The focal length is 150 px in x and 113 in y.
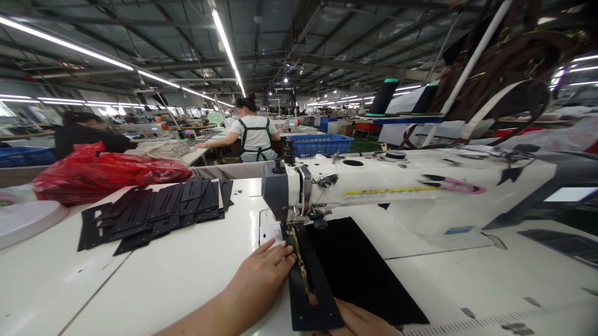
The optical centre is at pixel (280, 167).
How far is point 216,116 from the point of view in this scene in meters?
3.376

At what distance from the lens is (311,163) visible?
22.6 centimetres

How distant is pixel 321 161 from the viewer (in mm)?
231

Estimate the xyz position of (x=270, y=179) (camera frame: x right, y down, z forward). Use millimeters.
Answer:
(-14, 21, 199)

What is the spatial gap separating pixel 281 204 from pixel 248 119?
1323mm

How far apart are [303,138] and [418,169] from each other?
5.928 ft

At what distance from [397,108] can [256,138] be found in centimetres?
109.2

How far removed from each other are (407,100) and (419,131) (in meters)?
3.807

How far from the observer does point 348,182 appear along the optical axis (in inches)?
8.09

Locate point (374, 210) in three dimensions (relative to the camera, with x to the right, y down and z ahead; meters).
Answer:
(0.257, 0.152, 0.397)

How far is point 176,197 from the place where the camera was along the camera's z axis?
1.482 ft

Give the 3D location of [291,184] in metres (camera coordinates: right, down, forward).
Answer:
(0.015, 0.029, 0.199)

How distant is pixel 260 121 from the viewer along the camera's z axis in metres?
1.376

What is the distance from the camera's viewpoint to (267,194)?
0.680 feet

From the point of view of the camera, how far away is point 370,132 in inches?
189.58

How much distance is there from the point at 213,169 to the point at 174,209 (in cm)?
55.8

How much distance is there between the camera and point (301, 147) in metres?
1.563
